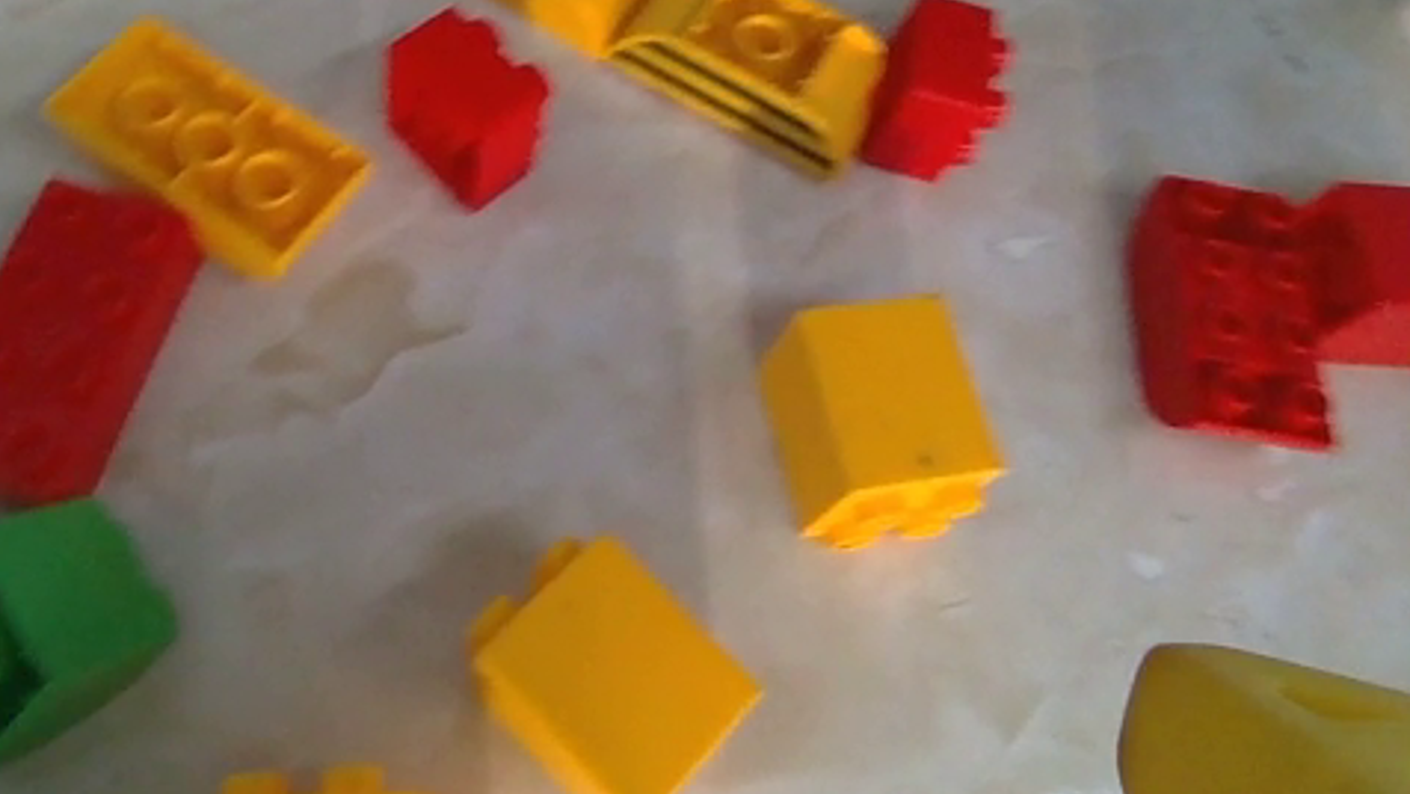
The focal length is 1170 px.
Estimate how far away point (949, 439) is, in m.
0.222
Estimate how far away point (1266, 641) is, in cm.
24.2
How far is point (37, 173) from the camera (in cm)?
26.1
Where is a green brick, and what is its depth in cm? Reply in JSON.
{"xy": [51, 608], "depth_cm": 19.4}
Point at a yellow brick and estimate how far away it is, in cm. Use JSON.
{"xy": [614, 676], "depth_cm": 19.4}
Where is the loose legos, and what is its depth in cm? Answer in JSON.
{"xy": [208, 140], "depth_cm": 25.1}
